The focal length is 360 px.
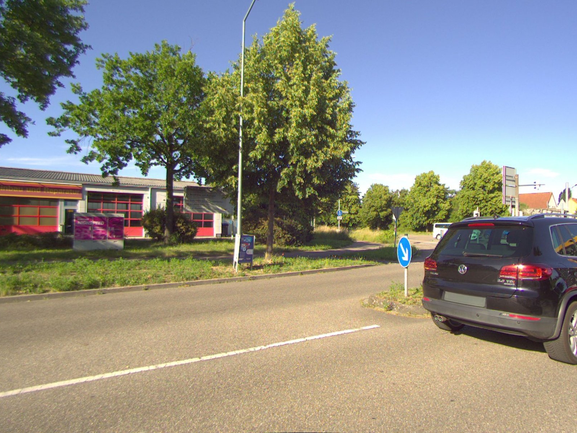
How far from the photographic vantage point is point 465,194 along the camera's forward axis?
6036 centimetres

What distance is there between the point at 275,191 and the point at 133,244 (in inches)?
301

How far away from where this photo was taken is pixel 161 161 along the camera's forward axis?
64.0 ft

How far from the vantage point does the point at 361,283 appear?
9544 mm

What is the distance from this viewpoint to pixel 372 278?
1058 centimetres

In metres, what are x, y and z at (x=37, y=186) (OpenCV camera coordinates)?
(-17.84, -2.03, 26.22)

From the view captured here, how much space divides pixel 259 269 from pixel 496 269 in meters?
8.72

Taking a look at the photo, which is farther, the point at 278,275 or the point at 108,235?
the point at 108,235

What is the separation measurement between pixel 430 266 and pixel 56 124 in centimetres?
1833

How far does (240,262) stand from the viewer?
11.8m

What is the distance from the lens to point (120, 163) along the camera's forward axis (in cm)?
2139

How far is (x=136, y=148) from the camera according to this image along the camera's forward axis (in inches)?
660

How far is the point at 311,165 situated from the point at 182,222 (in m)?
10.9

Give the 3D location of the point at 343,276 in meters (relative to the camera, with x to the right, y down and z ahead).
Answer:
(1.72, 1.79, 10.92)

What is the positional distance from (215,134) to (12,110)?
5411 millimetres

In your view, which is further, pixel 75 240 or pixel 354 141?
pixel 75 240

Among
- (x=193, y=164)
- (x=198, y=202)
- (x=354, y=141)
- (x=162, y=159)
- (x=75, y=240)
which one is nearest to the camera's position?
(x=354, y=141)

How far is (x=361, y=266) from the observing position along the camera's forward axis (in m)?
14.1

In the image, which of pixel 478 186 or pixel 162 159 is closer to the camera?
pixel 162 159

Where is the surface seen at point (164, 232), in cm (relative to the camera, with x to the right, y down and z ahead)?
(-668, 86, 1959)

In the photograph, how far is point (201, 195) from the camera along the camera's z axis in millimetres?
22866

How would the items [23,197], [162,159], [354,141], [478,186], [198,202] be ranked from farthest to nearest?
[478,186], [23,197], [198,202], [162,159], [354,141]

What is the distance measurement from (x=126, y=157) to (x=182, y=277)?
13.9 m
